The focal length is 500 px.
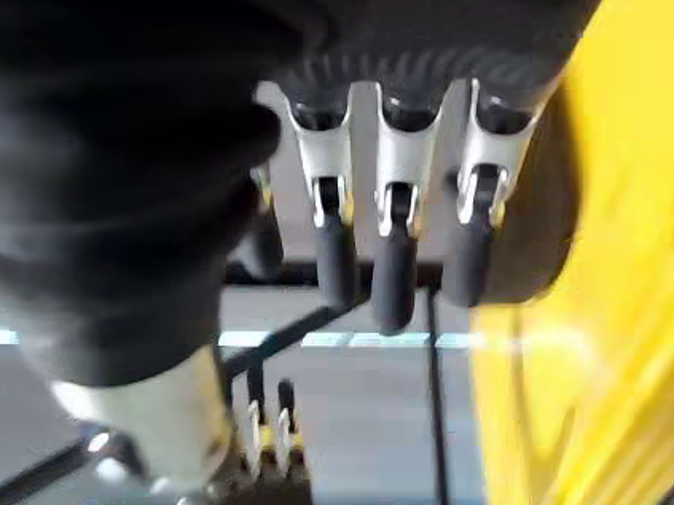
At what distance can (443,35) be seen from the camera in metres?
0.077

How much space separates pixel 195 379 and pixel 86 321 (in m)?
0.071

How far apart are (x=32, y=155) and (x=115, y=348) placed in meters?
0.067

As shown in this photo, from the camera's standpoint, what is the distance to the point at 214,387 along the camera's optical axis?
205 millimetres

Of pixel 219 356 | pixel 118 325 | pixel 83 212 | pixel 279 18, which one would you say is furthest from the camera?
pixel 219 356

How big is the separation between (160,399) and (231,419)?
94 mm

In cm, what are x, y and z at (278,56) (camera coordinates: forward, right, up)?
(6.7, -0.8, 2.5)

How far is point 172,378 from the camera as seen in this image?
166 mm

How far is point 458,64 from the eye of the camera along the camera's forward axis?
0.083 meters

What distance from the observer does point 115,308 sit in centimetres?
10.8

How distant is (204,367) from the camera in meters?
0.183

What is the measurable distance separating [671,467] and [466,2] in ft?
0.840

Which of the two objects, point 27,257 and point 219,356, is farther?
point 219,356

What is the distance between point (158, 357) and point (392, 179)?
0.085 m

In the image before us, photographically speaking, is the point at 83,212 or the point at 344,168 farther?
the point at 344,168

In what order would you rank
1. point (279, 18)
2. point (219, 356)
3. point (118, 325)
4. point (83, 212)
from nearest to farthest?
point (279, 18) < point (83, 212) < point (118, 325) < point (219, 356)

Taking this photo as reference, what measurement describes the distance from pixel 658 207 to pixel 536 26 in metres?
0.165

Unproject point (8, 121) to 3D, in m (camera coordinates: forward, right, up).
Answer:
(0.074, -0.046, 0.018)

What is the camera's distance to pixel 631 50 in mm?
237

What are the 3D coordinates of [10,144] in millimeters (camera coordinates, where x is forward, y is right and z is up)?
(78, -48, 16)

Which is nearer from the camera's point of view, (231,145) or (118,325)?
(231,145)

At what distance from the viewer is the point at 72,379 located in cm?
14.3

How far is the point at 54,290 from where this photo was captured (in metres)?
0.098
